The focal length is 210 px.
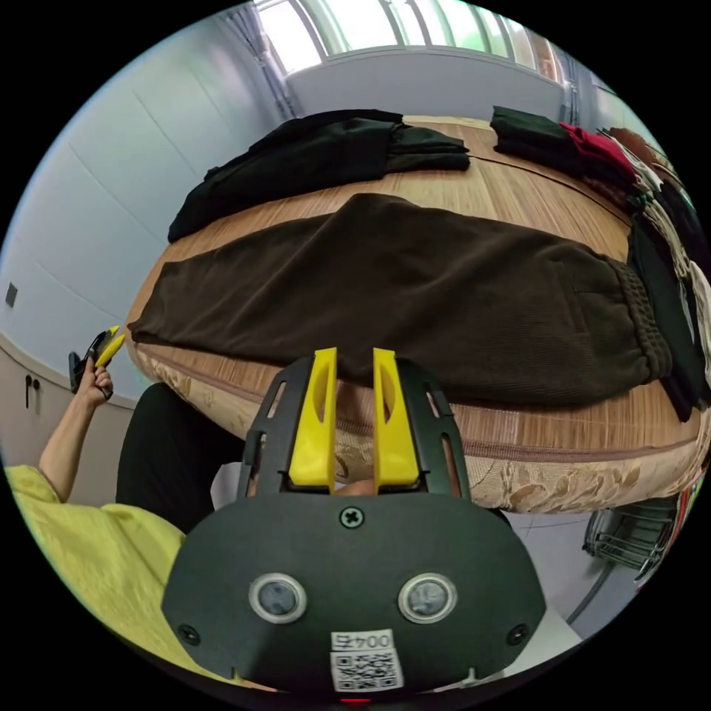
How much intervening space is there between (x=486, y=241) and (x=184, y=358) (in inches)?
22.45

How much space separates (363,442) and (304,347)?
12.9 cm

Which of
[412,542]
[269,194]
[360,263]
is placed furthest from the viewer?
[269,194]

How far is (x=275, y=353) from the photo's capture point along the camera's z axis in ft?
0.848

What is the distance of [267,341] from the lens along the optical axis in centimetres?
26.2

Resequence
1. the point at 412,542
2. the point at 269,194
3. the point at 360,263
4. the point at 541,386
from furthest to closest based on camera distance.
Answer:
the point at 269,194
the point at 360,263
the point at 541,386
the point at 412,542

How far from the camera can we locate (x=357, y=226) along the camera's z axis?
0.272 meters

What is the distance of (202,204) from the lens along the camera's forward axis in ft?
1.518

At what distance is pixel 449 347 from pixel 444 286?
0.263 ft

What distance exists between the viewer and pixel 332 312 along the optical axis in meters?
0.253

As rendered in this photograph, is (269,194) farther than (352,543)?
Yes

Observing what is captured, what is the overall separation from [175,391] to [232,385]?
214 mm

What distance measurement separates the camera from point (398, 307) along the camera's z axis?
0.233 metres

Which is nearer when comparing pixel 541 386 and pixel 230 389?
pixel 541 386

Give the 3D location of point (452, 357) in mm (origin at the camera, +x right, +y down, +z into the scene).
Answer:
(100, -4, 200)

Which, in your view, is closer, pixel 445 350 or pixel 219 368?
pixel 445 350

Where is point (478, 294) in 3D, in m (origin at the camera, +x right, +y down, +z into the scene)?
(0.145, -0.080, 0.214)

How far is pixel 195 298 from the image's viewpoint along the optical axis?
0.369 m

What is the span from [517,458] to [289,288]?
0.361 meters

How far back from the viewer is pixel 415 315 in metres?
0.225

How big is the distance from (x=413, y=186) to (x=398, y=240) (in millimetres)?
252

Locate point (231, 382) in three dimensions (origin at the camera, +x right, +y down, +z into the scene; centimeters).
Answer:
(-19.1, 3.2, 28.0)

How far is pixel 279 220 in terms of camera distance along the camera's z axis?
0.412m
